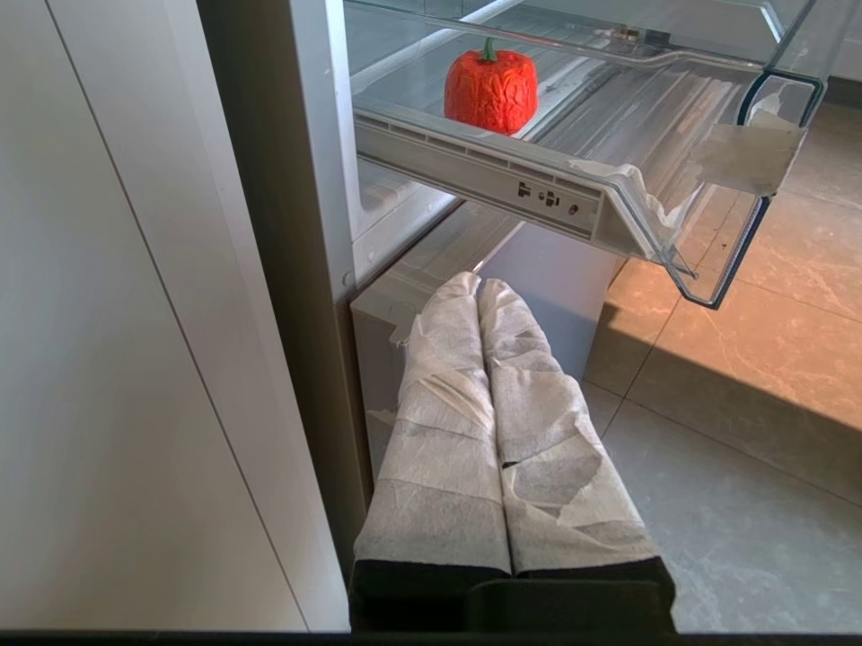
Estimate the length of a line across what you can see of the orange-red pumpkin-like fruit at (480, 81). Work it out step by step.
Actual size ≈ 7.3 cm
Edges: (448, 72), (537, 97)
Size in pixels = √((537 - 448)² + (97 - 72)²) = 92 px
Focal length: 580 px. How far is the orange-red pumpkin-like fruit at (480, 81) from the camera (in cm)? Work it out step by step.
Distance from the camera = focal length × actual size / size in pixels = 580 × 7.3 / 92 = 46.0 cm
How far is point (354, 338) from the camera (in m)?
0.440
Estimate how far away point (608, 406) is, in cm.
134.5
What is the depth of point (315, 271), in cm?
38.5
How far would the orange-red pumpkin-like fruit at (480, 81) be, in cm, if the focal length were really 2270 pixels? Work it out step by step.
Distance from the camera = focal length × actual size / size in pixels = 2270 × 7.3 / 92 = 180.1 cm
